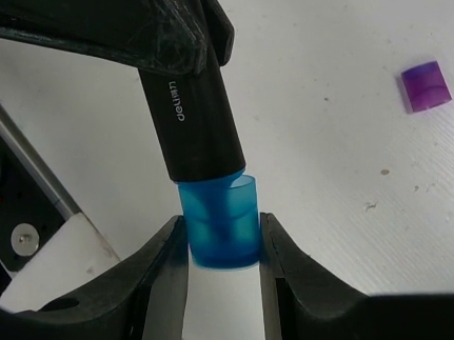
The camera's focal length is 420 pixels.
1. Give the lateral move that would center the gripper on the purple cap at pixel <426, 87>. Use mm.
136 right
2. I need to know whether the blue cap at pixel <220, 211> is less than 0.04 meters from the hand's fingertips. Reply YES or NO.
YES.
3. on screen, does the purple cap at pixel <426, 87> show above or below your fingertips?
Above.
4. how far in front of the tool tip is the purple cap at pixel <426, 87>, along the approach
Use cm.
14.8
